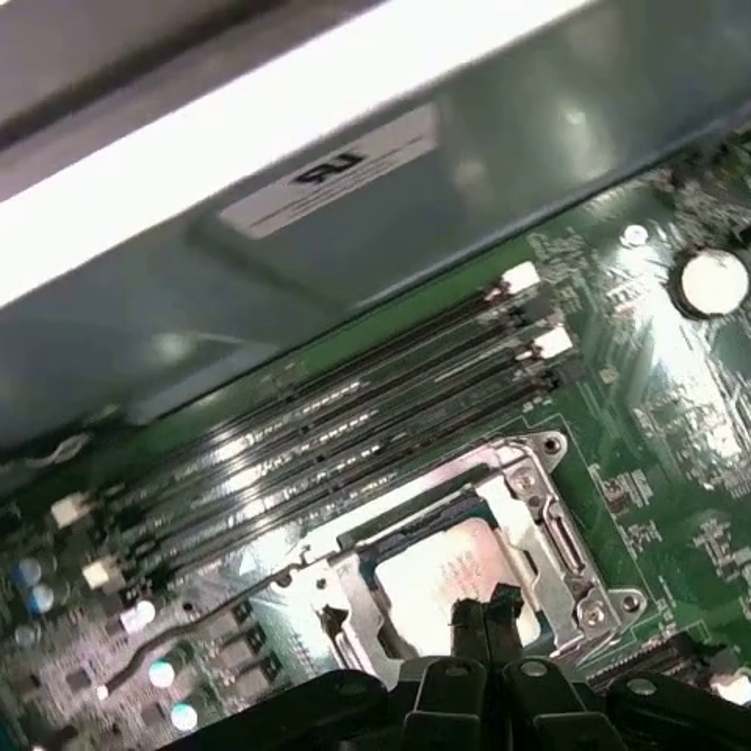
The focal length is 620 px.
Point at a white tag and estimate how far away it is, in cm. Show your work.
Position in the image: (401, 141)
Edges: (234, 227), (435, 123)
Span in pixels = √((435 - 234)² + (227 - 123)²) = 226 px
Physical span ≈ 3.1 cm
Distance from the camera = focal length · physical span / span in pixels = 620 · 3.1 / 226 = 8.5 cm
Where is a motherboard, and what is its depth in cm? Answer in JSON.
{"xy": [615, 421], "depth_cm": 19.4}
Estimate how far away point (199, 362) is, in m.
0.164
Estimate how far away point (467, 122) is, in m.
0.089
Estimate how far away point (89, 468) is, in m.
0.195
